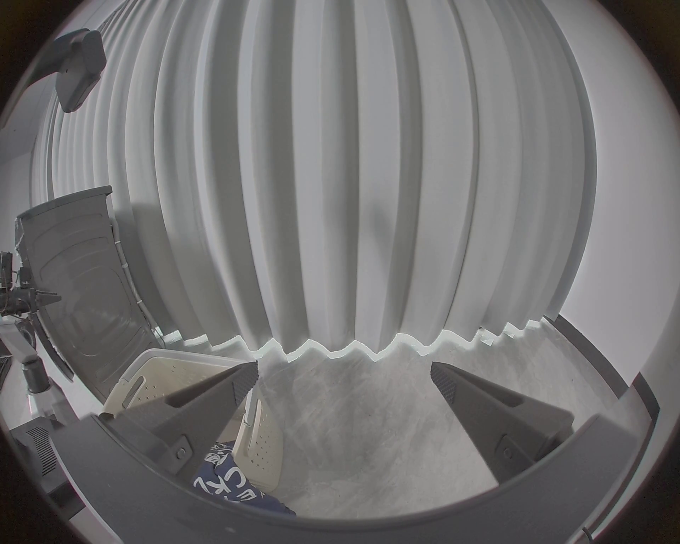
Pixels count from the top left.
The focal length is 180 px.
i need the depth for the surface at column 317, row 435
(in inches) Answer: 18.5in.
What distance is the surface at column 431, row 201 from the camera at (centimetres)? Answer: 56.5cm.
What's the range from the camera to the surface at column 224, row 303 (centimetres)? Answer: 76.2cm.
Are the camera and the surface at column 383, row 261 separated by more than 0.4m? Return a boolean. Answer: True
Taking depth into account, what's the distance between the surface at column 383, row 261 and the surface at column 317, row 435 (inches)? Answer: 24.2in.
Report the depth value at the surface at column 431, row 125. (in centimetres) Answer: 46.0cm.
